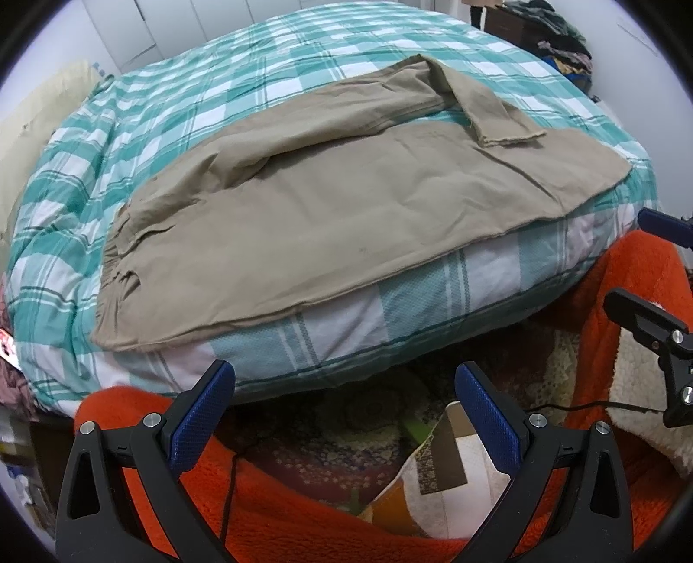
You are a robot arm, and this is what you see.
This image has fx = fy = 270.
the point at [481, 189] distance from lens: 24.9 centimeters
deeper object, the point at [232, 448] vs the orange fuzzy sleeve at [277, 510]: the point at [232, 448]
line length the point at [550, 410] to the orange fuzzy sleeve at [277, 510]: 76.4 centimeters
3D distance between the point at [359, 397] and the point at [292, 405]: 17.7 centimeters
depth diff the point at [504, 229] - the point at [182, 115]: -23.5 centimeters
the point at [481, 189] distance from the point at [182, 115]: 65.9 centimeters
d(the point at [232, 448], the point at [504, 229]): 78.1 centimeters
